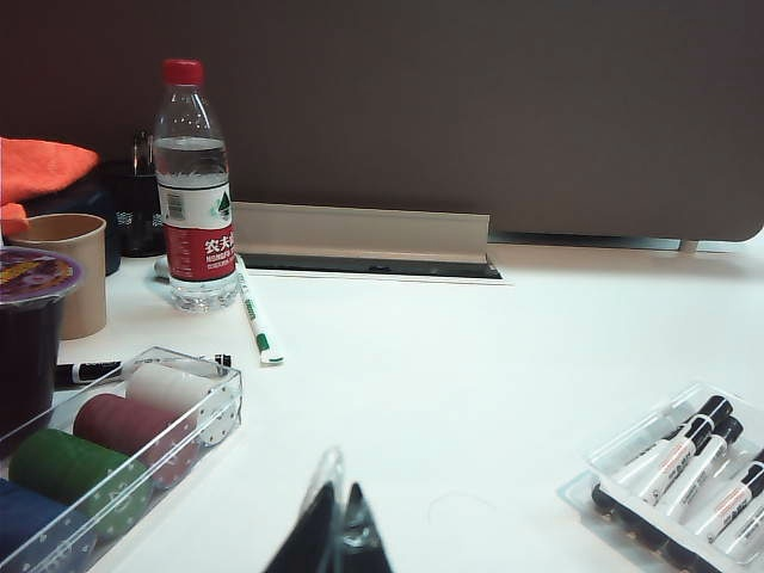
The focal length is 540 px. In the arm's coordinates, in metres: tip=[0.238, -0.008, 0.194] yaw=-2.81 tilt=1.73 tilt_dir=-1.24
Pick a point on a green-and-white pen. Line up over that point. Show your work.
Green-and-white pen: at (271, 357)
Going straight down, the gripper lands: below the image
Offset right in the image ≈ -0.090 m
Offset up in the image ≈ 0.327 m
Image right, in the arm's axes = (cos(yaw), sin(yaw)) = (cos(-2.81), sin(-2.81)) = (-0.946, -0.326)
Image up, in the arm's axes = (-sin(yaw), cos(yaw)) = (0.326, -0.946)
Move = offset right * image right + offset up * image up = -0.090 * (-0.946, -0.326) + 0.327 * (0.326, -0.946) = (0.192, -0.280) m
New position = tip + move = (0.238, -0.008) + (0.192, -0.280) = (0.430, -0.288) m
Distance to move = sqrt(0.192^2 + (-0.280)^2) = 0.340 m
Lined up to begin with (within 0.02 m)? 0.340 >= 0.02, so no
